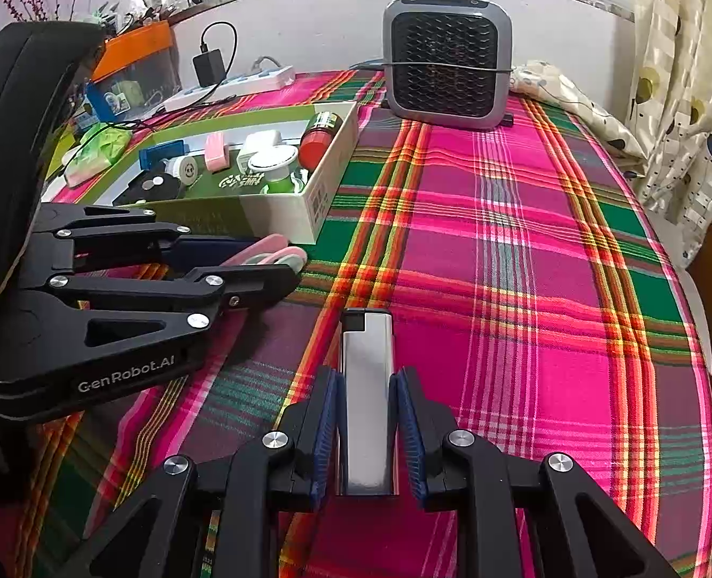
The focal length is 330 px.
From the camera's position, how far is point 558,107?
1.098ft

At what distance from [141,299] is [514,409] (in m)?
0.144

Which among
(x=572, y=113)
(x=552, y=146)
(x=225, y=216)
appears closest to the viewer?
(x=225, y=216)

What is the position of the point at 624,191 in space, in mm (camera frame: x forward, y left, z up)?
(202, -228, 85)

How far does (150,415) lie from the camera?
12.4 cm

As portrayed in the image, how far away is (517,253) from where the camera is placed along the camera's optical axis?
0.166 meters

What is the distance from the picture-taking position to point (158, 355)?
0.084 m

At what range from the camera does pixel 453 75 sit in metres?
0.233

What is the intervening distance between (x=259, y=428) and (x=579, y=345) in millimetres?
146

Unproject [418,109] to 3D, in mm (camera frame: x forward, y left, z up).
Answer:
(270, -57, 168)

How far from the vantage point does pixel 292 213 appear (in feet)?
0.550

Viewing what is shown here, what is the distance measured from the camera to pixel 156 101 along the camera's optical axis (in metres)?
0.587

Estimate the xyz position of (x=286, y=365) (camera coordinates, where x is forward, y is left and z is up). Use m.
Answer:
(0.138, 0.030, -0.033)

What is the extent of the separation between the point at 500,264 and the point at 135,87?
805mm

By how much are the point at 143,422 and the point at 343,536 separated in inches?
4.08

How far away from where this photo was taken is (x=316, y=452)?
7.5cm

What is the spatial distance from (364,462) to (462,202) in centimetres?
16.5

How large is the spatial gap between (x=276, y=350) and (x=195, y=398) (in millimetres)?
45

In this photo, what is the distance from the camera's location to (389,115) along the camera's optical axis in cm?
30.1

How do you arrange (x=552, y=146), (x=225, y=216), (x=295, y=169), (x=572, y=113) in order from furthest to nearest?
1. (x=572, y=113)
2. (x=552, y=146)
3. (x=295, y=169)
4. (x=225, y=216)

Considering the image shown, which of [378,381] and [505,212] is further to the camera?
[505,212]

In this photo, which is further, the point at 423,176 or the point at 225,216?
the point at 423,176

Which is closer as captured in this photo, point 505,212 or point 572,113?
point 505,212
